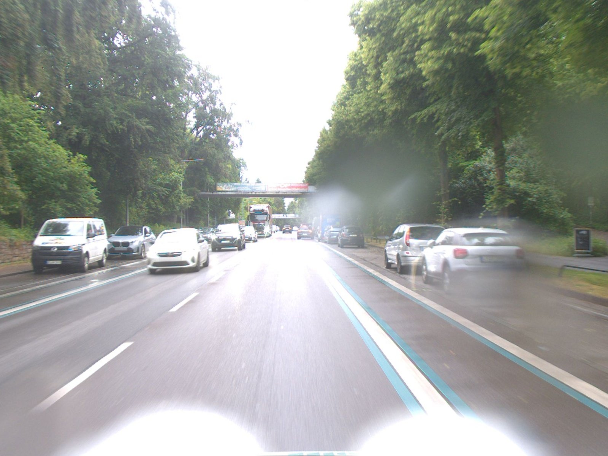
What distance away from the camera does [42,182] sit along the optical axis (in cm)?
2916

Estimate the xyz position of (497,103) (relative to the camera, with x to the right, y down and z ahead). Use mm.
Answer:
(6133, -3758, 19364)

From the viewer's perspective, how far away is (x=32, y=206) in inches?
1238

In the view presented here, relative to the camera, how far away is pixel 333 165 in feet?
174

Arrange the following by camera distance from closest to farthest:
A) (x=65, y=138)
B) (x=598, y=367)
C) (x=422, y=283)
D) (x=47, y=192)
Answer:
1. (x=598, y=367)
2. (x=422, y=283)
3. (x=47, y=192)
4. (x=65, y=138)

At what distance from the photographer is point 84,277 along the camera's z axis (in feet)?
66.8

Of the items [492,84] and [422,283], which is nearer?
[422,283]

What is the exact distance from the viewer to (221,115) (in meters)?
68.7

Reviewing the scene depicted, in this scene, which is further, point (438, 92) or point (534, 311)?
point (438, 92)

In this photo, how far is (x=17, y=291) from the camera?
16.4 metres

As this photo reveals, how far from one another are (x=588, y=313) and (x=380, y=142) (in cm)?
2656

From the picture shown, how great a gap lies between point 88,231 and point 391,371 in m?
19.2

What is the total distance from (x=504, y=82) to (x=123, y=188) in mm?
27838

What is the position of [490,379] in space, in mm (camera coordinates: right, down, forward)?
(1915, 1480, 6320)

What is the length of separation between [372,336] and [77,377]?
4055 mm

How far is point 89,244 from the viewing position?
2320 cm

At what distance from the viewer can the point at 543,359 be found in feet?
23.8

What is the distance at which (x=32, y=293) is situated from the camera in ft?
51.6

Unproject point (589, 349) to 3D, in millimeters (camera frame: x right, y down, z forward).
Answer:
(3675, 1487, 7894)

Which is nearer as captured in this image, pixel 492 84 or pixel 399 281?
pixel 399 281

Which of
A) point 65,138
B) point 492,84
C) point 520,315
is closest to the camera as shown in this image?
point 520,315

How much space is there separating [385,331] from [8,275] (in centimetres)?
1655

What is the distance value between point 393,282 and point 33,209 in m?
20.9
